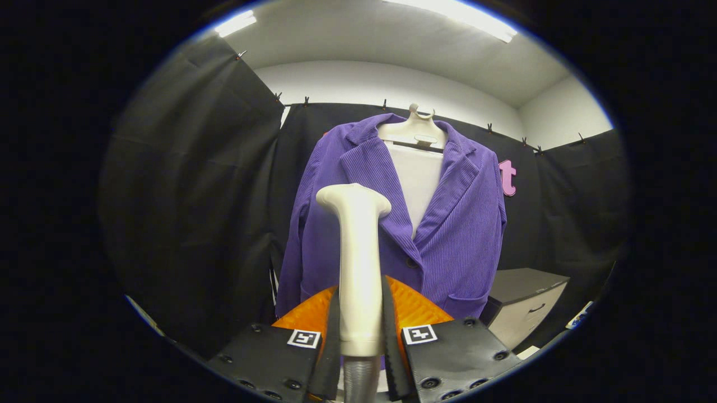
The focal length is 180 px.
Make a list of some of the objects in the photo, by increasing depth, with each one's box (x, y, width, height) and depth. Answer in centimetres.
1. purple corduroy blazer: [276, 113, 230, 205], 29.2 cm
2. white clothes hanger: [378, 103, 70, 49], 37.2 cm

